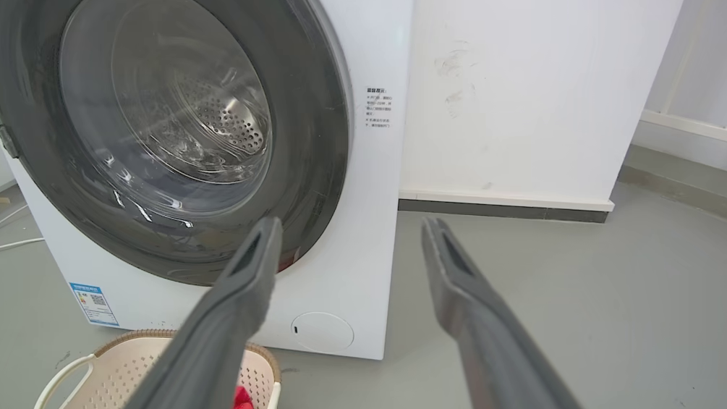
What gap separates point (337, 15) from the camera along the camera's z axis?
0.385 meters

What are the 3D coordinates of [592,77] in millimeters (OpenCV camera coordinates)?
(593, -331, 950)

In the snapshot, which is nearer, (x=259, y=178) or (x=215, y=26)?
(x=215, y=26)

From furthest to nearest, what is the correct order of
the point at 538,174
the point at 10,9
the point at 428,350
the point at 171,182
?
the point at 538,174 → the point at 428,350 → the point at 171,182 → the point at 10,9

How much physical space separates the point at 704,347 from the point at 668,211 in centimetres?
63.6

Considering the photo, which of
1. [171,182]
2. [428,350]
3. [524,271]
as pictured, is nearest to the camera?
[171,182]

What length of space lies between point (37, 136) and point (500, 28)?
3.188ft

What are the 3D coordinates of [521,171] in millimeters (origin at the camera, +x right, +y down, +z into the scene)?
(465, -97, 1090)

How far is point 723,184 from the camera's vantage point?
132.0 centimetres

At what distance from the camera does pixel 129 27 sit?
0.431 metres

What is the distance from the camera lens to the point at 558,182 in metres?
1.101

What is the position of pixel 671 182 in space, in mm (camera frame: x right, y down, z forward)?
(1130, -83, 1340)

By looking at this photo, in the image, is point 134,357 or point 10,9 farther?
point 134,357

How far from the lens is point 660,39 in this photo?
89.9 centimetres

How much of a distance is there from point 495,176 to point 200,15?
36.19 inches

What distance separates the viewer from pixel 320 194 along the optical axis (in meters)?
0.420

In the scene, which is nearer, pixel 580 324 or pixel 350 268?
pixel 350 268

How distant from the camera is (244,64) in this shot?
0.441m

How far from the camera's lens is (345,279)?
0.574 metres

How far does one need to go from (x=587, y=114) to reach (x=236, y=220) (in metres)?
0.975

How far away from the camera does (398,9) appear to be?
377 millimetres

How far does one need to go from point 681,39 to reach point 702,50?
0.078 metres

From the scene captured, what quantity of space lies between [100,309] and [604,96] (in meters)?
1.303
